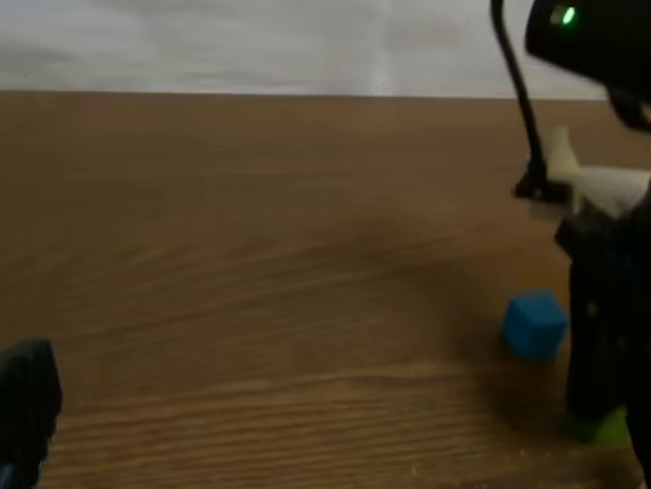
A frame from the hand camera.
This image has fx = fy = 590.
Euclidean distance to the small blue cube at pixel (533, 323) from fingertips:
11.2 inches
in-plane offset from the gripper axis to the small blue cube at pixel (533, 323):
right 4.1 inches, down 6.6 inches
